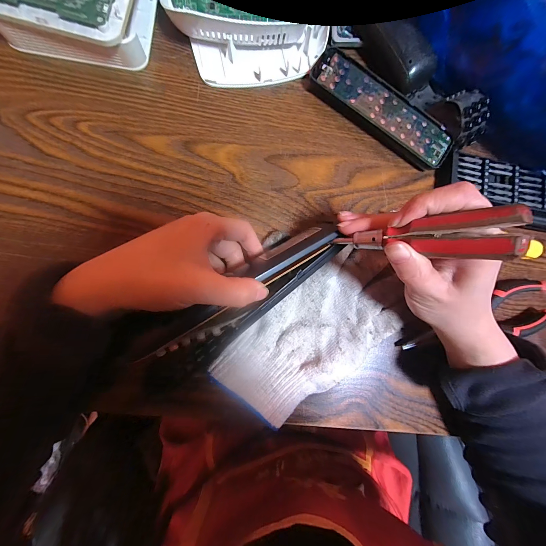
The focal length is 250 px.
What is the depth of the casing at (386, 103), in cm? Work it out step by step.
Opposite edges: (315, 63), (445, 158)
Real size across the view ~ 16.1 cm
Size in the image = sqrt((445 - 315)**2 + (158 - 63)**2) = 161 px
Depth = focal length * real size / size in the image = 250 * 16.1 / 161 = 25.0 cm
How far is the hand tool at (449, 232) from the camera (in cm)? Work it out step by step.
Opposite edges: (345, 237), (529, 224)
Real size across the view ~ 10.9 cm
Size in the image = sqrt((529 - 345)**2 + (237 - 224)**2) = 184 px
Depth = focal length * real size / size in the image = 250 * 10.9 / 184 = 14.8 cm
